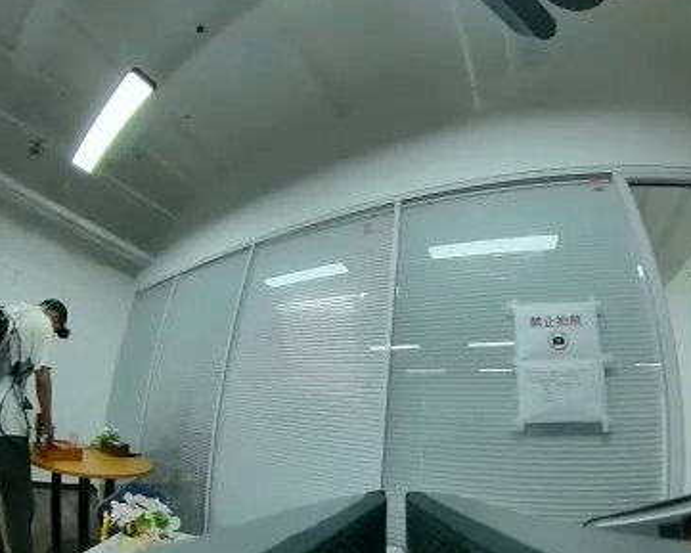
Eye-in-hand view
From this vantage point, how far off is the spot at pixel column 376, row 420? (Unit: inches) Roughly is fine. 44 inches
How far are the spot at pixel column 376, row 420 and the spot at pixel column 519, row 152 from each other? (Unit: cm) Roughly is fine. 155 centimeters
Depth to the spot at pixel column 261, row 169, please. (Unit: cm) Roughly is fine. 277 centimeters
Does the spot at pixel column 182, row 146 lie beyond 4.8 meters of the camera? No
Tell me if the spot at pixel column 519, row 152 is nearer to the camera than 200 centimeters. Yes
